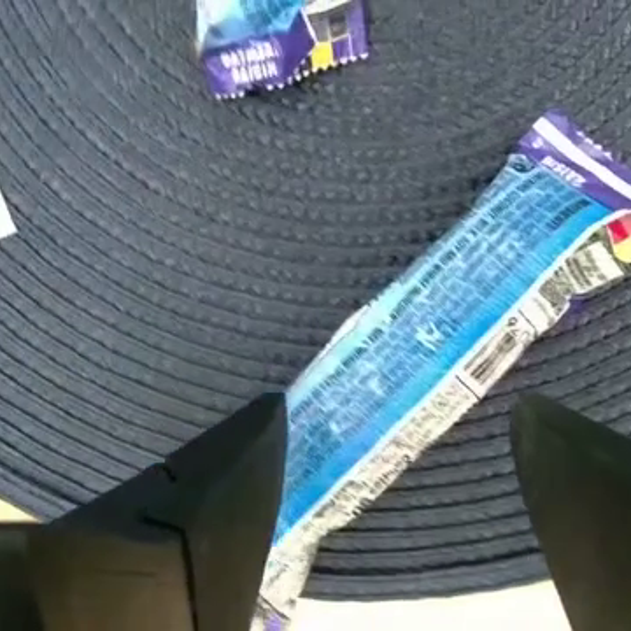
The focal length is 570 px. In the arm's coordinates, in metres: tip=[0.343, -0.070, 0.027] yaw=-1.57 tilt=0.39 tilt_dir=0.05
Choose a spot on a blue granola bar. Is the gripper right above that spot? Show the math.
Blue granola bar: at (461, 351)
Where the gripper would land: (399, 412)
Error right in the picture ≈ 0.014 m
Error up in the picture ≈ 0.013 m
Picture right, in the arm's axes = (cos(yaw), sin(yaw)) = (cos(-1.57), sin(-1.57)) = (0.001, -1.000)
Picture up, in the arm's axes = (-sin(yaw), cos(yaw)) = (1.000, 0.001)
Move = error right × picture right + error up × picture up = 0.014 × (0.001, -1.000) + 0.013 × (1.000, 0.001) = (0.013, -0.014) m
Goal = tip + move = (0.343, -0.070) + (0.013, -0.014) = (0.356, -0.084) m
Distance to move = √(0.013² + (-0.014)²) = 0.019 m
Lined up (within 0.02 m)? 0.019 < 0.02, so yes
